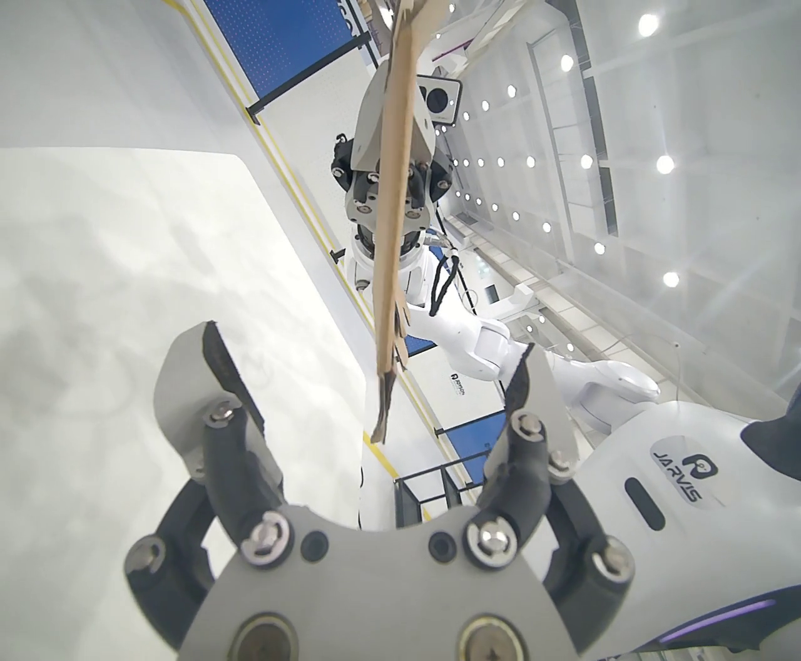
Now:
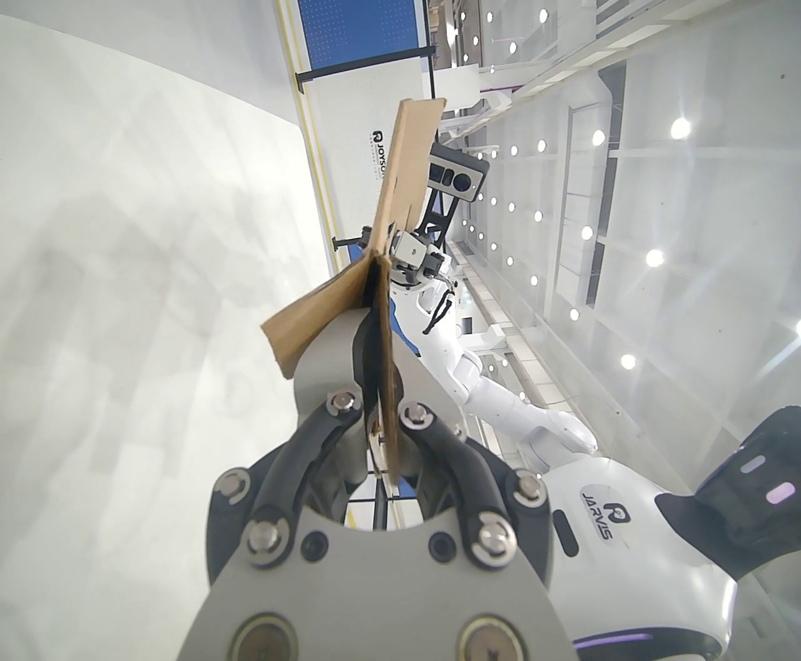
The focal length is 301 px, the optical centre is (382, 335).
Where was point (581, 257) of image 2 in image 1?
[588, 188]
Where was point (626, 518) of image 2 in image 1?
[712, 470]
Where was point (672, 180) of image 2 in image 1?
[657, 79]
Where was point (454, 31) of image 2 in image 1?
[389, 12]
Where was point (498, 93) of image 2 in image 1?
[451, 55]
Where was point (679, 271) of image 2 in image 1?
[695, 171]
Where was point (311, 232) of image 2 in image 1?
[283, 255]
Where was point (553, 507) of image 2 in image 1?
[623, 477]
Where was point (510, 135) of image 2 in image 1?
[477, 91]
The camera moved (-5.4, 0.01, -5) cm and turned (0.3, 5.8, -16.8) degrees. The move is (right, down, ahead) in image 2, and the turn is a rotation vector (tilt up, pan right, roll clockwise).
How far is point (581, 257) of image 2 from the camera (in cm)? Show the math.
Match in image 1: (588, 188)
Lens distortion: too large to triangulate
Depth by eye ≈ 469.4 cm
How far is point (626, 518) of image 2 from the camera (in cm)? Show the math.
Match in image 1: (712, 470)
Lens distortion: too large to triangulate
Depth by eye ≈ 40.0 cm
